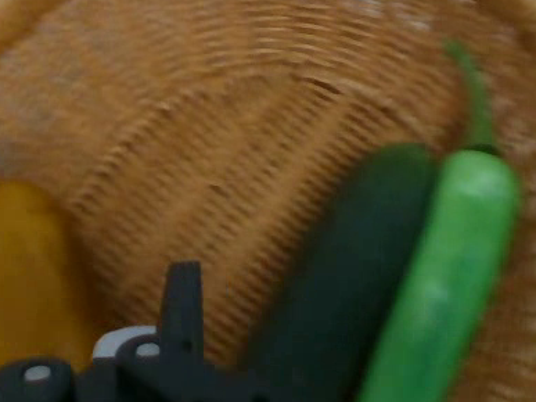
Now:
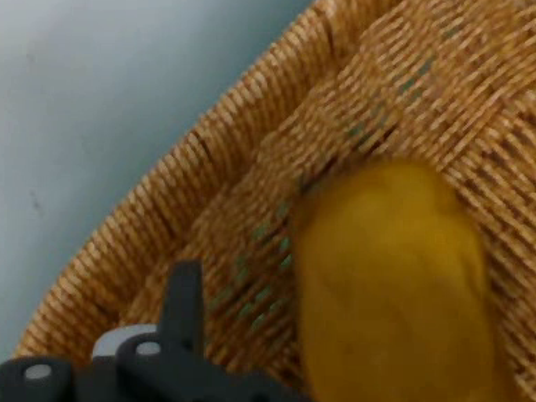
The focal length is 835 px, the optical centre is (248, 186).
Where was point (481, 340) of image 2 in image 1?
[58, 290]
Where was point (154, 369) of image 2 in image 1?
on the gripper
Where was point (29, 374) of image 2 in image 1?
on the gripper
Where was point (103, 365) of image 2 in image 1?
on the gripper
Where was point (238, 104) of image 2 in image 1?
out of view
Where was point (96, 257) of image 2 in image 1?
out of view
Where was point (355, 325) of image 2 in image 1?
out of view
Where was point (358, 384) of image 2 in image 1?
out of view
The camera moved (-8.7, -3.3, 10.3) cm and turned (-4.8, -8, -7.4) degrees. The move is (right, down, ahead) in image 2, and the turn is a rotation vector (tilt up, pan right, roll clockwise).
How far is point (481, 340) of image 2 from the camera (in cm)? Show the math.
In image 1: (58, 290)
Lens distortion: small
Without the rotation = (58, 290) rotated by (4.8, 8, 7.4) degrees = (171, 201)
Parallax in x = 171 − 481 = -310 px
Pixels from centre = 171 − 248 = -77 px
Depth = (focal length × move right − pixels from centre × move ahead) ÷ parallax = (835 × (-8.7) − (-77) × 10.3) ÷ (-310) = (-7264.5 − (-793.1)) ÷ (-310) = -6471.4 ÷ (-310) = 20.9 cm
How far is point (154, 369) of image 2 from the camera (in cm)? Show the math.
In image 1: it moves with the camera, so can't triangulate
Depth by eye ≈ 12.9 cm
